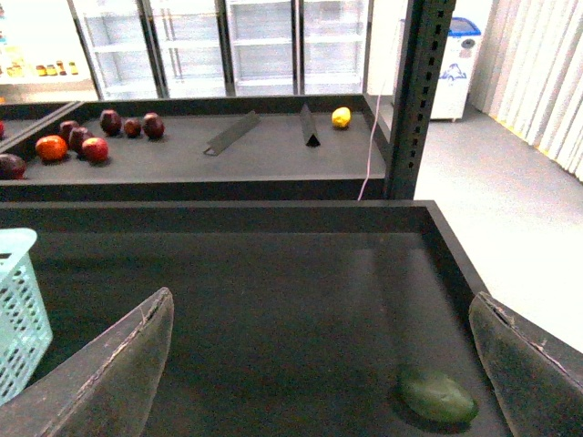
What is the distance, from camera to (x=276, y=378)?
1.701ft

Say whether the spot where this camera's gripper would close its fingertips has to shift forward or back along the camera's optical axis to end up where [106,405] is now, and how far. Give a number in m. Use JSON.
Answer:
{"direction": "back", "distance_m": 0.031}

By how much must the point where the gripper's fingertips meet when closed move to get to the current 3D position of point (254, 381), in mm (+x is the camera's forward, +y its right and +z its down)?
(414, -61, 204)

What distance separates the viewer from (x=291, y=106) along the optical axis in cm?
148.3

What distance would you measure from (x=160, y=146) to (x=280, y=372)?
976 millimetres

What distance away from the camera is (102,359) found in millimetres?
71

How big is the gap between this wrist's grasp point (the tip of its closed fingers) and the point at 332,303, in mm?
555

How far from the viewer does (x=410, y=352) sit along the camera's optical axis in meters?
0.545

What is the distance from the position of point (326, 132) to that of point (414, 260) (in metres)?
0.715

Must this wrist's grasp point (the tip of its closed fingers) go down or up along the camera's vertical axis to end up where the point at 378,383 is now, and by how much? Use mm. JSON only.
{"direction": "down", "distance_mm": 202}

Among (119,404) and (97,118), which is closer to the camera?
(119,404)

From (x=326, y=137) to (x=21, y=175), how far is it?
95.1 centimetres

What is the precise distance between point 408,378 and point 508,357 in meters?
0.434

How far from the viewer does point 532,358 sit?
0.077 meters

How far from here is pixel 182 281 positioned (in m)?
0.690

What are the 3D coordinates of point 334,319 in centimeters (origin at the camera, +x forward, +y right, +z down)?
(60.9, 7.2, 16.2)

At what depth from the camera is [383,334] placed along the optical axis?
578mm

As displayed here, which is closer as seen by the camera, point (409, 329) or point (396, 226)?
point (409, 329)

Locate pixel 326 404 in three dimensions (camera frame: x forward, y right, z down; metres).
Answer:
(0.481, 0.046, 0.243)

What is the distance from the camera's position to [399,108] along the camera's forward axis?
713mm

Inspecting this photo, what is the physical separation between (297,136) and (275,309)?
0.806 m

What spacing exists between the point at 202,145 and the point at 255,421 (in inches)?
38.21

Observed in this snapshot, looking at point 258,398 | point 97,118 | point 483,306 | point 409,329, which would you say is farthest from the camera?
point 97,118

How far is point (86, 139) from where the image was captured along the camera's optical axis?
1189mm

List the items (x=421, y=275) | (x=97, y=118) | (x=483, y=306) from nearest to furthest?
(x=483, y=306) → (x=421, y=275) → (x=97, y=118)

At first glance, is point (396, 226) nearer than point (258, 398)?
No

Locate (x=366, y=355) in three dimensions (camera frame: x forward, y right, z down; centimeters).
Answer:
(54.5, 11.3, 20.0)
